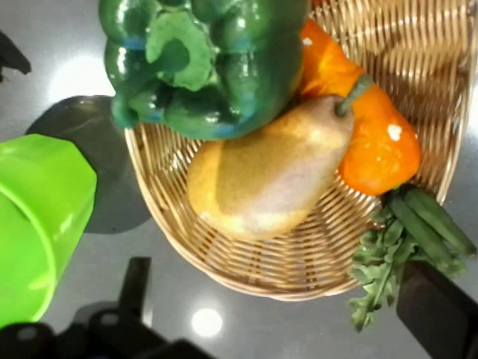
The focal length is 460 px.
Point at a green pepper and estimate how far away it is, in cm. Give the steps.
Pixel: (202, 54)
Opposite edges: (106, 69), (300, 69)
Size in the image = 300 - 106 = 194 px
Real size ≈ 7.8 cm
Distance = focal length × real size / size in the image = 460 × 7.8 / 194 = 18.5 cm
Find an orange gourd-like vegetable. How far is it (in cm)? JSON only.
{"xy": [379, 166], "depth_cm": 22.9}
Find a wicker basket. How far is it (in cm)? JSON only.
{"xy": [412, 38], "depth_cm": 23.6}
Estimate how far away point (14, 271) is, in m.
0.271
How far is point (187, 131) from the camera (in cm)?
19.1
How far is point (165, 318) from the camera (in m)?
0.345
